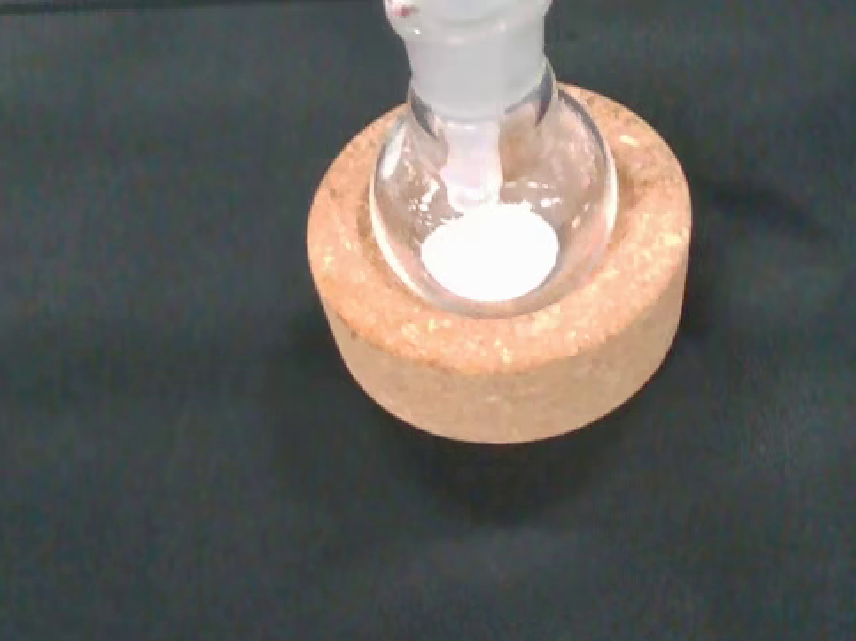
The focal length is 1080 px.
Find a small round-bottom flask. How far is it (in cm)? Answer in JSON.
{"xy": [493, 195], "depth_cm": 20.0}
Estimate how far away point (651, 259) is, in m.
0.205
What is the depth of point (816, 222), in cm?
23.9
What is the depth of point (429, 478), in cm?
21.8
